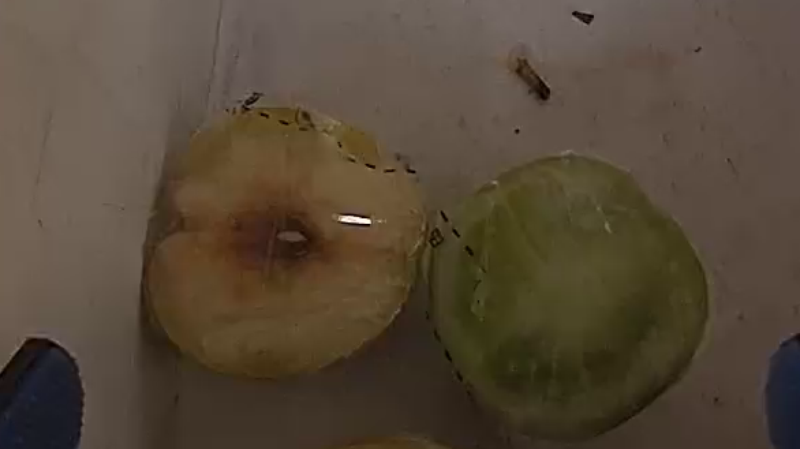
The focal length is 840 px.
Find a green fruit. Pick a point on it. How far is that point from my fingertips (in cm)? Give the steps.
Where the fingertips would meet: pixel (424, 332), depth ~ 13.1 cm
Green fruit: pixel (569, 300), depth ~ 15.8 cm
Forward = object depth - fingertip depth = 15.8 - 13.1 = 2.7 cm
Right of the fingertips ~ 2.8 cm
Down from the fingertips ~ 0.1 cm
Distance = sqrt(forward**2 + right**2 + down**2) = sqrt(2.7**2 + 2.8**2 + 0.1**2) = 3.9 cm
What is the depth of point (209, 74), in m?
0.227
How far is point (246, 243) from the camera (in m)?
0.183
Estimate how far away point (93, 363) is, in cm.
15.7
